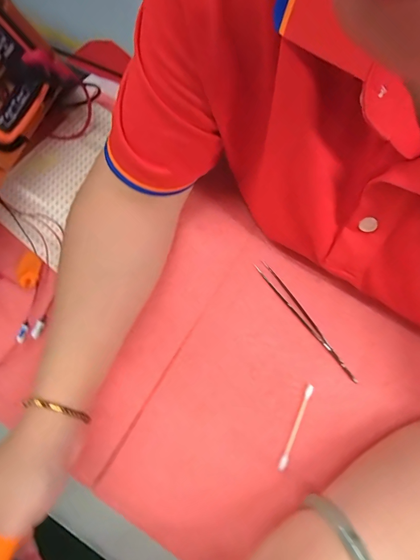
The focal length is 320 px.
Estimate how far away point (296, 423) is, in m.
0.275
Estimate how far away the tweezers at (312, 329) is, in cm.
30.2
